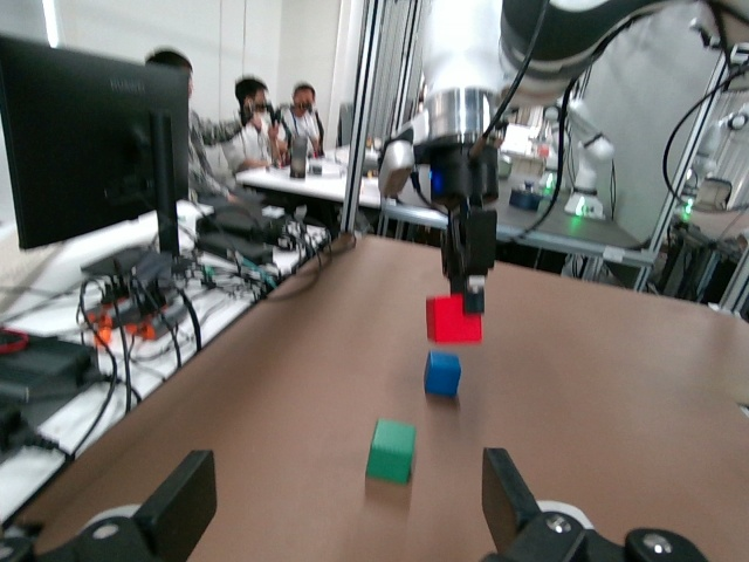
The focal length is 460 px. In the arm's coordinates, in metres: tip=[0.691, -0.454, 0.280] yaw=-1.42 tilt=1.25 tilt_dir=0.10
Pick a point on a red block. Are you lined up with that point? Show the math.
Red block: pixel (454, 319)
Spot straight below the gripper: below the picture
Error right in the picture ~ 0.108 m
Error up in the picture ~ 0.312 m
Picture right, in the arm's axes = (cos(yaw), sin(yaw)) = (cos(-1.42), sin(-1.42)) = (0.150, -0.989)
Picture up, in the arm's axes = (-sin(yaw), cos(yaw)) = (0.989, 0.150)
Move = error right * picture right + error up * picture up = 0.108 * (0.150, -0.989) + 0.312 * (0.989, 0.150) = (0.325, -0.060) m
Target = tip + move = (0.691, -0.454) + (0.325, -0.060) = (1.016, -0.514) m
Length of the move = sqrt(0.325**2 + (-0.060)**2) = 0.330 m
Lined up (within 0.02 m)? 0.330 >= 0.02, so no
